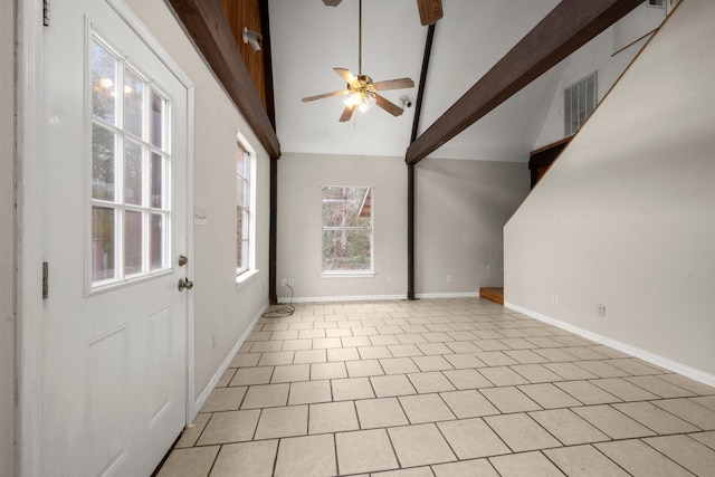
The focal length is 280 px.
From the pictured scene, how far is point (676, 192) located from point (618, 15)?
5.73ft

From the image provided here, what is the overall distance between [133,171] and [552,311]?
4.46 metres

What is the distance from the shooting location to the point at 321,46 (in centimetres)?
387

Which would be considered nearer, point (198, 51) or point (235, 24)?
point (198, 51)

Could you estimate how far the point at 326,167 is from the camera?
4.94 meters

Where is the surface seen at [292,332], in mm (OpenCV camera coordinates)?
(-786, 1129, 3367)

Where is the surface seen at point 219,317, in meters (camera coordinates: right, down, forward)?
(-1.10, 0.63, 2.23)

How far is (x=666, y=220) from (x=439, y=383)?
2492 mm

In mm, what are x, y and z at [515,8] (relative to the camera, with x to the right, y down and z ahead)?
(2121, -3087, 3754)

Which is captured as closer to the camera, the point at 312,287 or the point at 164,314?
the point at 164,314

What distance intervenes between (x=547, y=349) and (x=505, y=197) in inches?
133

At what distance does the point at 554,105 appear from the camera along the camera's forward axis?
5074 mm

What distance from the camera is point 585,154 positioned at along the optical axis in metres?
3.22

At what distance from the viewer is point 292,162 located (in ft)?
16.0

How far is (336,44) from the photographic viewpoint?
12.7 feet

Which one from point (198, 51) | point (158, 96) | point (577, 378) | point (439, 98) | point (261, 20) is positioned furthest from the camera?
point (439, 98)

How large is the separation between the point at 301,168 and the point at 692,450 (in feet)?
16.4

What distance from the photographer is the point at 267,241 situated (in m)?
4.54

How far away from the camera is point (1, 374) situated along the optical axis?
709mm

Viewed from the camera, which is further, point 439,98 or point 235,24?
point 439,98

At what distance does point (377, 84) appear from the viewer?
2.79 m

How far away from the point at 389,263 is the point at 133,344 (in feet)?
13.8

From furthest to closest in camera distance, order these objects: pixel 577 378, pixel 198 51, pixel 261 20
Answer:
pixel 261 20 > pixel 577 378 > pixel 198 51
